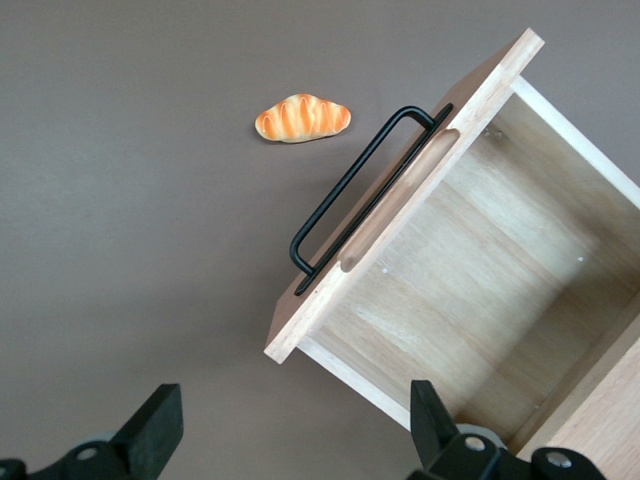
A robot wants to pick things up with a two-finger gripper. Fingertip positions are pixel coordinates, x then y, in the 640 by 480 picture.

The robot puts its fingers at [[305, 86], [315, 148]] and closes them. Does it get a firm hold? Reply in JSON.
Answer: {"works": true}

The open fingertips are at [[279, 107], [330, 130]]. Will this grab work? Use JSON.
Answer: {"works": false, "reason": "too_narrow"}

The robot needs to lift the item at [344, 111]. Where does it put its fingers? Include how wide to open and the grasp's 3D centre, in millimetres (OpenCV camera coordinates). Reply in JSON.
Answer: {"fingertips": [[296, 89], [309, 148]], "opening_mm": 85, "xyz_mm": [-29, -183, 560]}

